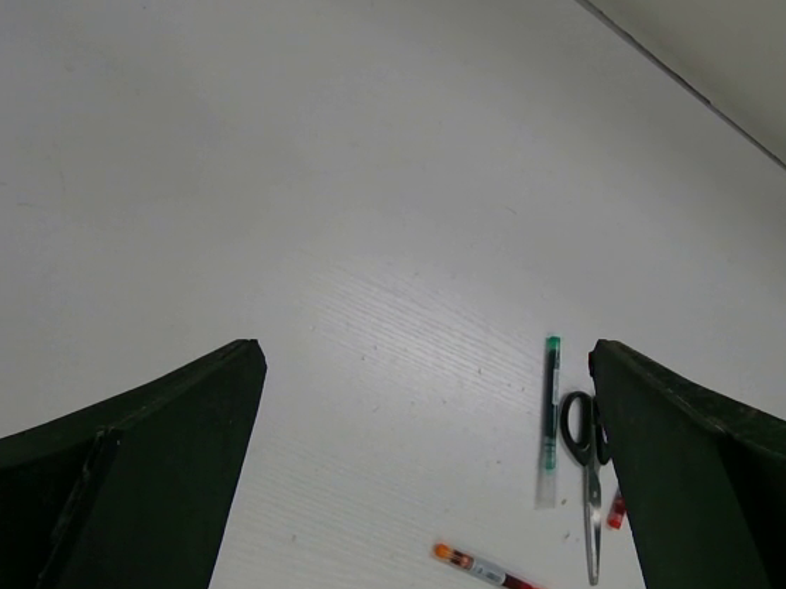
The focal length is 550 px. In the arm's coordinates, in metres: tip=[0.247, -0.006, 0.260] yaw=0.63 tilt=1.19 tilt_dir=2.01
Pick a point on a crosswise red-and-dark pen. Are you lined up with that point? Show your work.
Crosswise red-and-dark pen: pixel (494, 574)
Spot straight below the gripper: (277, 402)
Gap right in the picture ≈ 0.167 m
Gap up in the picture ≈ -0.123 m
Picture right, in the arm's axes = (cos(yaw), sin(yaw)) = (cos(0.63), sin(0.63)) = (0.808, 0.589)
Picture up, in the arm's axes = (-sin(yaw), cos(yaw)) = (-0.589, 0.808)
Move = gap right × picture right + gap up × picture up = 0.167 × (0.808, 0.589) + (-0.123) × (-0.589, 0.808) = (0.207, -0.001) m
New position = tip + move = (0.247, -0.006) + (0.207, -0.001) = (0.454, -0.007) m
Length of the move = √(0.207² + (-0.001)²) = 0.207 m
Lined up (within 0.02 m)? 0.207 ≥ 0.02, so no
